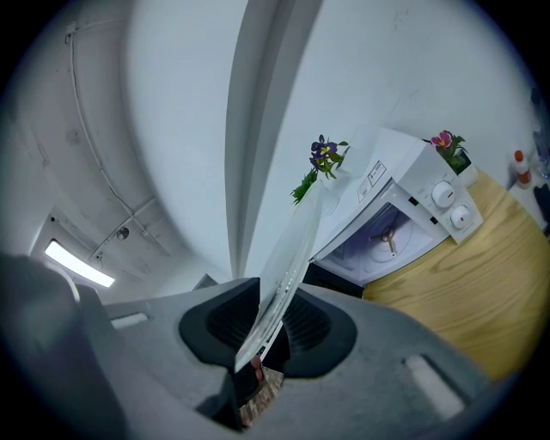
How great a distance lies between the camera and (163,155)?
0.730 metres

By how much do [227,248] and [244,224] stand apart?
35.3cm

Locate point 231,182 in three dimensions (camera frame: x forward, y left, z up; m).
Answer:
(0.656, 0.222, 0.191)

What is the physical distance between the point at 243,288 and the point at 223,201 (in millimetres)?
697

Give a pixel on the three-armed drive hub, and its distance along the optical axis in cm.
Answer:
[391, 237], 34.6 cm

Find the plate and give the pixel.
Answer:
[289,262]

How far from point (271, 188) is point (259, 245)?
2.081 feet

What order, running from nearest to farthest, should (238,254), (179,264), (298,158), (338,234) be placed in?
(338,234), (298,158), (238,254), (179,264)

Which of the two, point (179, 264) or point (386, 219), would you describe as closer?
point (386, 219)

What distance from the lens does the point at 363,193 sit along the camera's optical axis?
0.261 metres

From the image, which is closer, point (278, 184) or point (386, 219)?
point (386, 219)

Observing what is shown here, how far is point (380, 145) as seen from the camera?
25.3cm

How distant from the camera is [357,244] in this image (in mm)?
508

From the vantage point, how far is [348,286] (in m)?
0.387

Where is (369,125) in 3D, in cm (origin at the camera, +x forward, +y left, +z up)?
(33.0, -32.7, 32.3)

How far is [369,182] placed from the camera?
25.0 centimetres

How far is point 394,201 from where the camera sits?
0.199m

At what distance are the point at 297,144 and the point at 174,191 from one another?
1.110m

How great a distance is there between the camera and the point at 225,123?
39.4 centimetres
